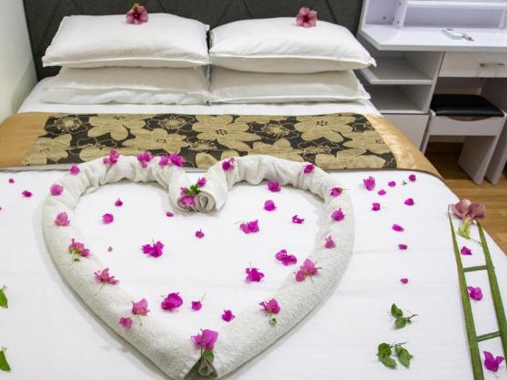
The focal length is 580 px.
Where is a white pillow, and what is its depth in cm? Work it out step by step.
Location: (128, 85)
Edge pixels: (43, 89), (207, 85)
Size in the image = √((207 − 43)² + (89 − 85)²) = 164 px
Actual size ≈ 67.9 cm
Distance from the camera = focal length × actual size ÷ size in the image = 580 × 67.9 ÷ 164 = 240.1 cm
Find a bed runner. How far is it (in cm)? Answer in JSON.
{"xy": [202, 141], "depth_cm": 208.2}
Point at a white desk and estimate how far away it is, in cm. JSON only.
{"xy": [452, 72], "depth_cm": 254.0}
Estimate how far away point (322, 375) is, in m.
1.327
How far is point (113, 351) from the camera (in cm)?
138.1
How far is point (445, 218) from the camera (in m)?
1.747
